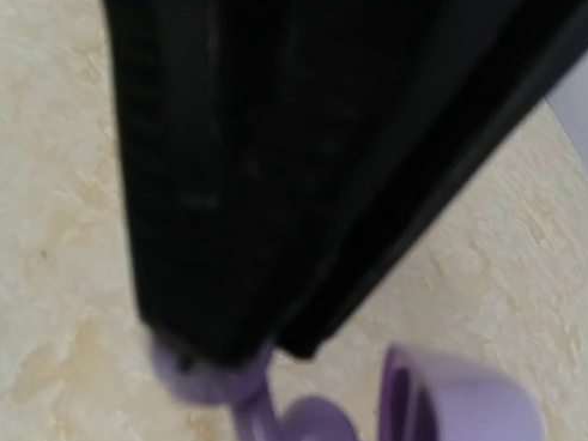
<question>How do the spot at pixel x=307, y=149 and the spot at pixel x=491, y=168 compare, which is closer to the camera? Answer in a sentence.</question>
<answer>It looks like the spot at pixel x=307, y=149 is nearer.</answer>
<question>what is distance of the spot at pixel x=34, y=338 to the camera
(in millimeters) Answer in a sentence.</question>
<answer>Its depth is about 231 millimeters.</answer>
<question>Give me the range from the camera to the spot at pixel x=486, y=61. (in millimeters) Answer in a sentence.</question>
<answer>The depth is 59 millimeters.</answer>
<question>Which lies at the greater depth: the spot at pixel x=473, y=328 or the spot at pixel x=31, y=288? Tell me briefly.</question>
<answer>Farther: the spot at pixel x=473, y=328</answer>
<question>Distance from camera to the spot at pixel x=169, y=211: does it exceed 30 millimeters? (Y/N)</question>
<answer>Y</answer>
